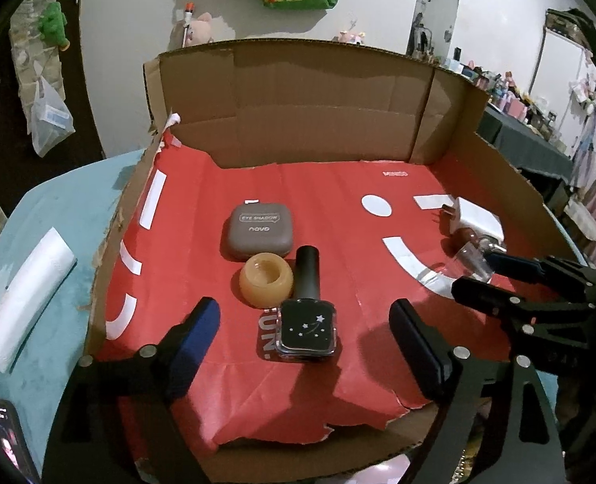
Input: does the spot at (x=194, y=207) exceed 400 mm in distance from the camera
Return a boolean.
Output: False
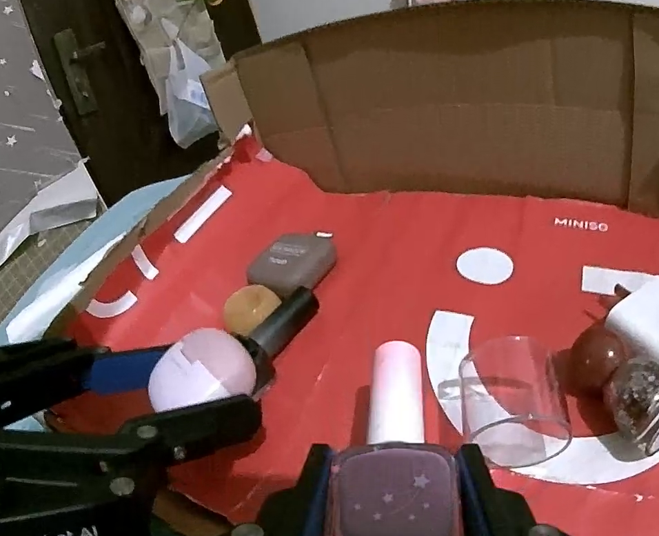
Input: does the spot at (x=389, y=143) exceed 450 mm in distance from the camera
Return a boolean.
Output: False
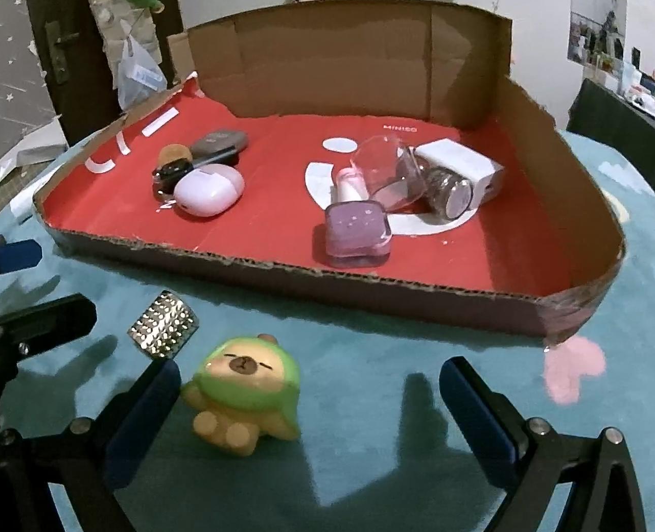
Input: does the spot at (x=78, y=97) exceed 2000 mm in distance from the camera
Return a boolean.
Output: False
